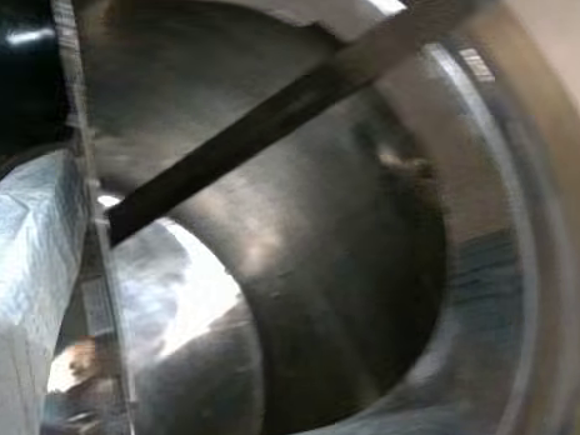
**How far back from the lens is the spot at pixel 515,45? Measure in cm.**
It's about 28.5 centimetres away.

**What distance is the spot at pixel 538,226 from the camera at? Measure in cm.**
Roughly 25.4 centimetres.

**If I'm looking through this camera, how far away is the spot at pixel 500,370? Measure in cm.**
Roughly 22.8 centimetres from the viewpoint.

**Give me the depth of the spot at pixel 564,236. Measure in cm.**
Roughly 25.6 centimetres from the viewpoint.

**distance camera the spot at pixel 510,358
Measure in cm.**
Maybe 23.0 centimetres.

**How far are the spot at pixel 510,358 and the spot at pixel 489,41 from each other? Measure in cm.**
Straight line: 11.4 centimetres.

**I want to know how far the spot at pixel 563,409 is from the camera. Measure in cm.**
Around 22.6 centimetres.

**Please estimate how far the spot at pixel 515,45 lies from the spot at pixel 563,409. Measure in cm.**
They're about 13.1 centimetres apart.

